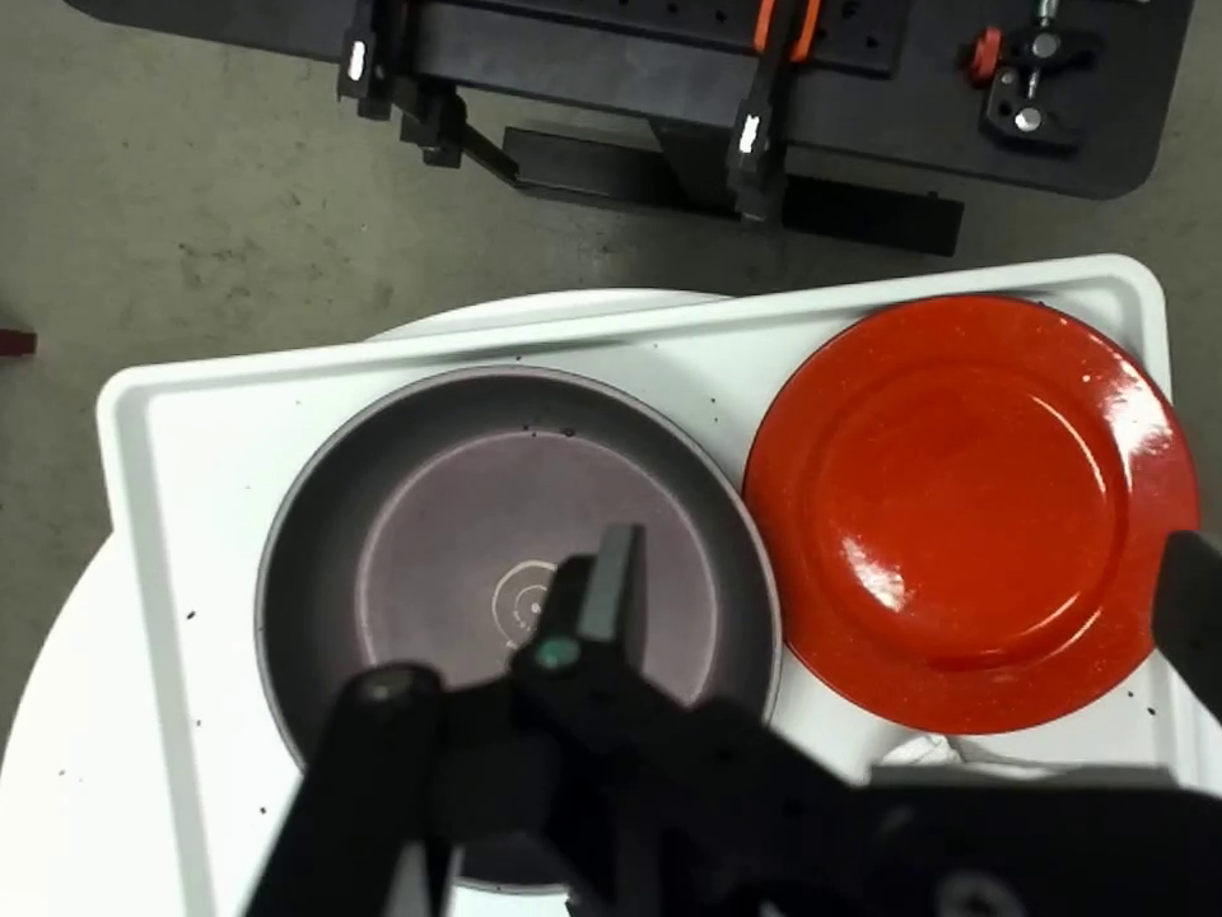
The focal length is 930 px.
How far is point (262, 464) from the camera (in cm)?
60.5
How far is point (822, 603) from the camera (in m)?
0.554
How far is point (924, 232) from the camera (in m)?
1.213
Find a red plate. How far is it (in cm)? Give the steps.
Location: (962, 503)
Edge pixels: (915, 300), (1040, 724)
Size in the image = sqrt((1040 - 915)^2 + (724 - 300)^2) = 442 px
Actual size: about 25.3 cm
Distance from the camera = focal length * actual size / size in the image = 930 * 25.3 / 442 = 53.2 cm
